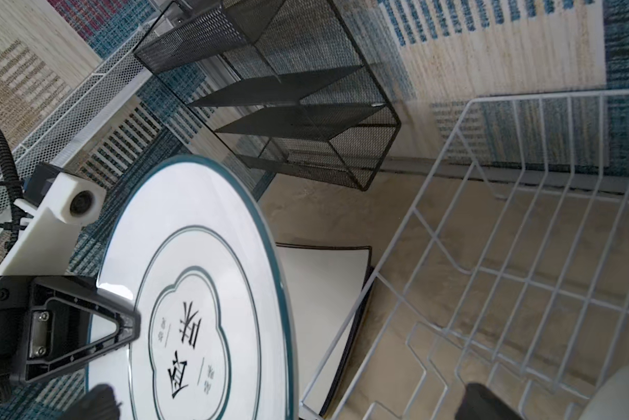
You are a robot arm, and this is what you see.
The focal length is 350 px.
In image terms, the vertical direction the plate at [202, 379] must move to reach the dish rack at [602, 242] is up.
For the plate at [202, 379] to get to the dish rack at [602, 242], it must be dragged across the image to the right.
the plate at [202, 379] is the destination; in depth from the camera, the dish rack at [602, 242] goes closer
